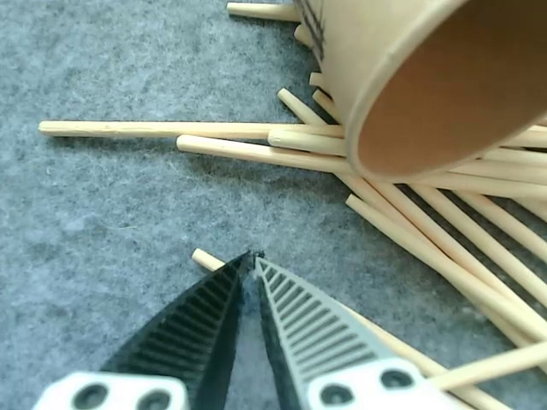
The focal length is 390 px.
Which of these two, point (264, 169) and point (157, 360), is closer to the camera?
point (157, 360)

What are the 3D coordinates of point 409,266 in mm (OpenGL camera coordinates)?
(47, -21, -134)

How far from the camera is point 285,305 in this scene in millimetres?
104

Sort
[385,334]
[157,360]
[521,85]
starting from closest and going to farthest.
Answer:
[157,360] < [521,85] < [385,334]

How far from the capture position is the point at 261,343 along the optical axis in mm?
132

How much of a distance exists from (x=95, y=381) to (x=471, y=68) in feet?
0.420

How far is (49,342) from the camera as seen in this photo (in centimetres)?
14.0

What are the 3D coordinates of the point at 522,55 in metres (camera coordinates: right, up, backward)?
(0.071, 0.042, -0.110)

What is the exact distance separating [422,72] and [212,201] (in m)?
0.083

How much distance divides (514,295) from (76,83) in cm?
17.4

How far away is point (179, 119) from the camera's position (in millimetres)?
145

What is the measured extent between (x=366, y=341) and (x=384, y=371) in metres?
0.012

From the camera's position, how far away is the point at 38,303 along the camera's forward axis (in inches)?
5.56

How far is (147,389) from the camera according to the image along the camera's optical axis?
72 millimetres

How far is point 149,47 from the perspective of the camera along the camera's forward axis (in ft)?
0.488

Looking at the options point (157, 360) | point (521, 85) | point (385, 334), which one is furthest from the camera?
point (385, 334)

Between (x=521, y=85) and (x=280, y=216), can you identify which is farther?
(x=280, y=216)

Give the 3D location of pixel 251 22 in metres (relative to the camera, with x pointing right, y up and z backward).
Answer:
(-0.008, 0.069, -0.147)

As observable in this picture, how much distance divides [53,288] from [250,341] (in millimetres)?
75

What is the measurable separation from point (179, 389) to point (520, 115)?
112 mm

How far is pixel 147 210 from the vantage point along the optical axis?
0.466ft

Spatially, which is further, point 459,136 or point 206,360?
point 459,136

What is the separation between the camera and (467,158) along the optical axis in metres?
0.114
